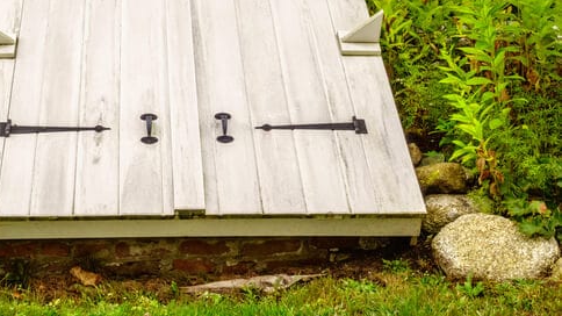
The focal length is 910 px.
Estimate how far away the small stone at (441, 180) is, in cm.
510.5
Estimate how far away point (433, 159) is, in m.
5.373
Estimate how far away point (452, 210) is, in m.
4.938
